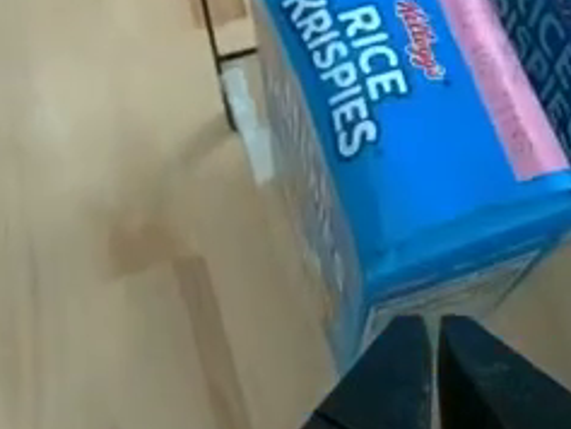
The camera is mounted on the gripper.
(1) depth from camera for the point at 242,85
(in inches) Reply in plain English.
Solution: The point at 242,85 is at a depth of 10.9 in.
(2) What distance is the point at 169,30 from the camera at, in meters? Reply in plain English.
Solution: Relative to the camera, the point at 169,30 sits at a depth of 0.337 m.
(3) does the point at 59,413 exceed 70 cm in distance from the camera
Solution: No.
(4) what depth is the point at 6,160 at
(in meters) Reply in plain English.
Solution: The point at 6,160 appears at a camera distance of 0.319 m.
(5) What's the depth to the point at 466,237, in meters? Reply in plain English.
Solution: The camera sees the point at 466,237 at a depth of 0.128 m.
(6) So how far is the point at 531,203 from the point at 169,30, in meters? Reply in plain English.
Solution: The vector from the point at 531,203 to the point at 169,30 has a length of 0.239 m.
